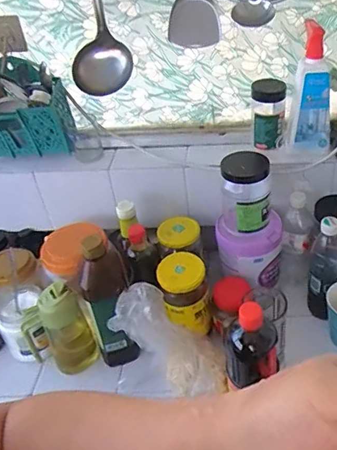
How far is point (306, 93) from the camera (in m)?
0.752
